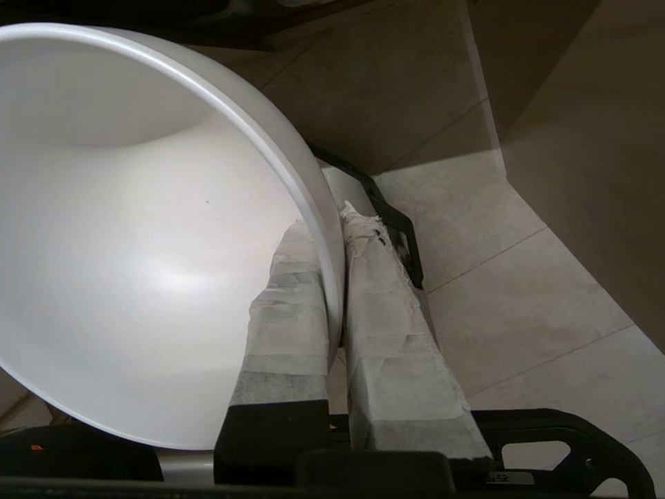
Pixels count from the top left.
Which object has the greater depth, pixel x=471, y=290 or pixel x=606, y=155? Pixel x=471, y=290.
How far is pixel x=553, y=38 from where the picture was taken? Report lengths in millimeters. 495 mm.
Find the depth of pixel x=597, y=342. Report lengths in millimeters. 1197 mm.
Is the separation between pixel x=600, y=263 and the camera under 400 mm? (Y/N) N.
